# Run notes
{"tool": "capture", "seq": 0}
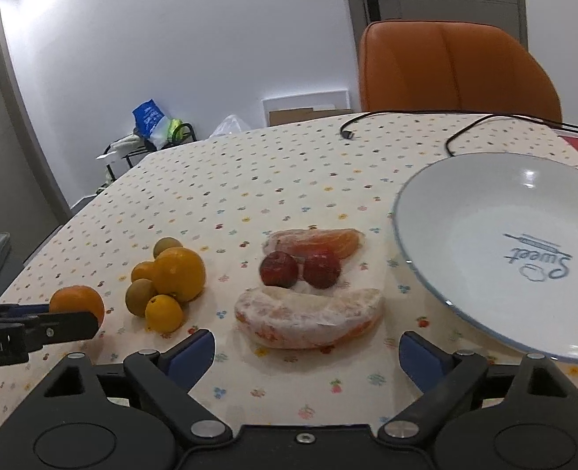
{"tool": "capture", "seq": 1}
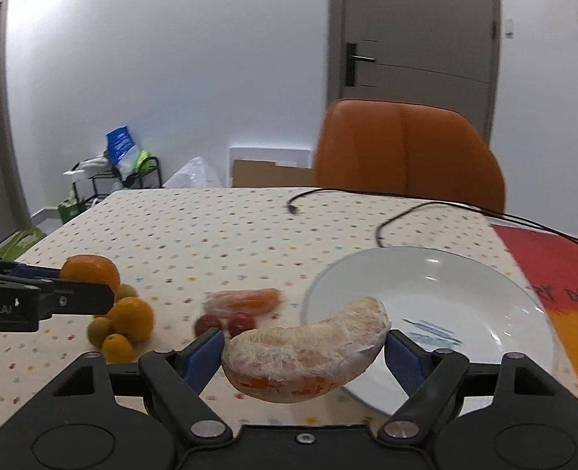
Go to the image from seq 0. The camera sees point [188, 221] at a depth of 326mm.
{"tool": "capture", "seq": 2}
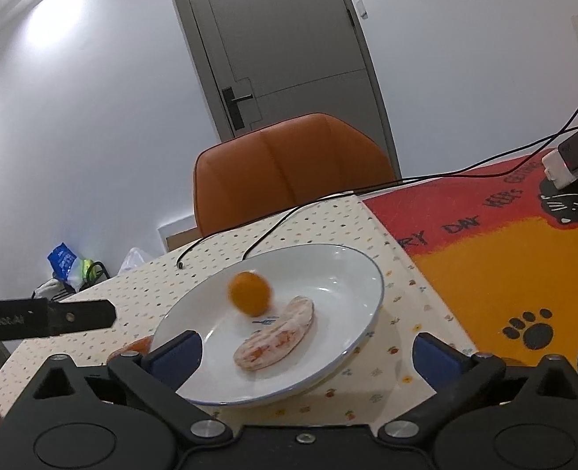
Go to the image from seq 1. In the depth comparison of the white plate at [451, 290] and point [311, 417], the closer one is point [311, 417].
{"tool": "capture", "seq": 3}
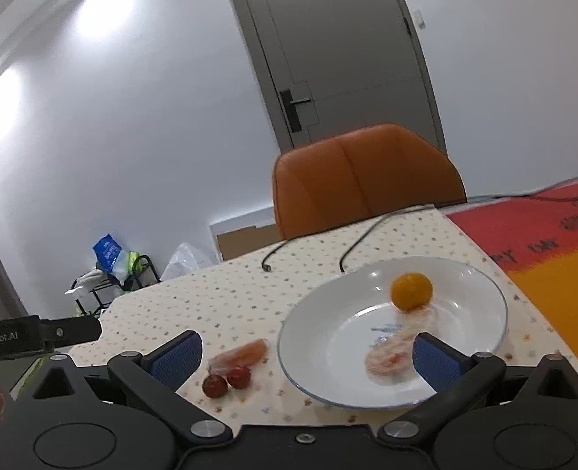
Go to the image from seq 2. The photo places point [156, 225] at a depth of 1837mm.
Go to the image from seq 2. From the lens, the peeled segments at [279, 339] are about 244mm away.
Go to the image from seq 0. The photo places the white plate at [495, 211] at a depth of 227mm.
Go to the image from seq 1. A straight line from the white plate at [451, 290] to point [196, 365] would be 268mm long.
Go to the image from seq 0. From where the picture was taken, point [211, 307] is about 219mm away.
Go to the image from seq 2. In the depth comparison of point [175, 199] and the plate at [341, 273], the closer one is the plate at [341, 273].
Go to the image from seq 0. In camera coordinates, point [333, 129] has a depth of 464mm.
